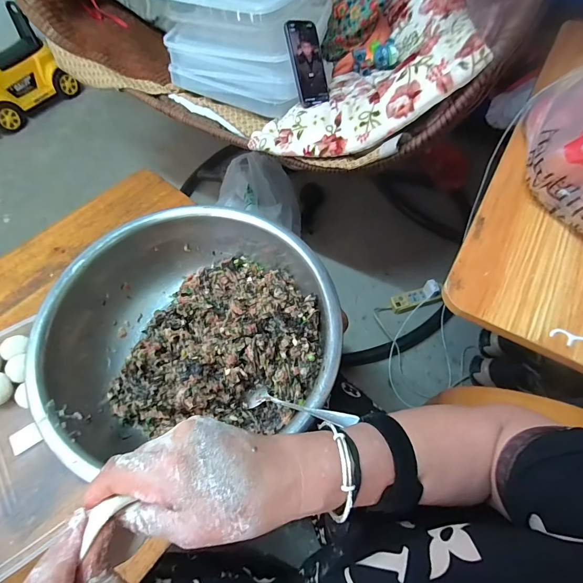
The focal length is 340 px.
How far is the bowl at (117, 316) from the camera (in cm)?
49.1
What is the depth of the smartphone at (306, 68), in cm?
71.9
